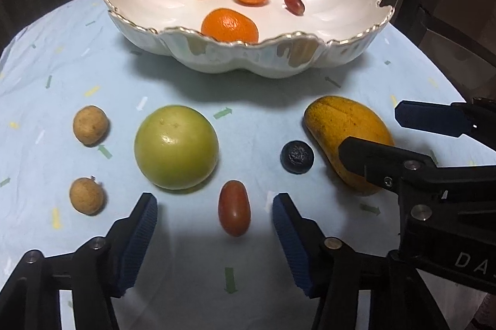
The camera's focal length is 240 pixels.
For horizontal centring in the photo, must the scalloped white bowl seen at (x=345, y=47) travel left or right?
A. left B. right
A

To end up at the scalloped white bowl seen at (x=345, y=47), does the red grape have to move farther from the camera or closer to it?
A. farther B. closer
B

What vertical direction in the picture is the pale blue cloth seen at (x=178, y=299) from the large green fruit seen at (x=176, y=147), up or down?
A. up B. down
B

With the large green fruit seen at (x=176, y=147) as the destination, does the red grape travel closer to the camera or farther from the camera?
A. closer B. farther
A

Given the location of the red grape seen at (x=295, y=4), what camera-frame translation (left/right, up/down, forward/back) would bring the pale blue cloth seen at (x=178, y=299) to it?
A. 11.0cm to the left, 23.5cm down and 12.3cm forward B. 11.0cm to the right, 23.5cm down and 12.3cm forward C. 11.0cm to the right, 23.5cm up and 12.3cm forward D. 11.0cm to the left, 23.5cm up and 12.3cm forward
C

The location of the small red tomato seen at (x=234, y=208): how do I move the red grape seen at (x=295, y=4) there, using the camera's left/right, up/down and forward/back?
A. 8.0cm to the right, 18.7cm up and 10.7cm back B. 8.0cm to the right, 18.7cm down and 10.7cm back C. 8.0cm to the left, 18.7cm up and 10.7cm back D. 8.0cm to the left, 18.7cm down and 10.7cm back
D

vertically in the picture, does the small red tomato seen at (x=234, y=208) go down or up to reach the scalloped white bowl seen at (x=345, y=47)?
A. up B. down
A

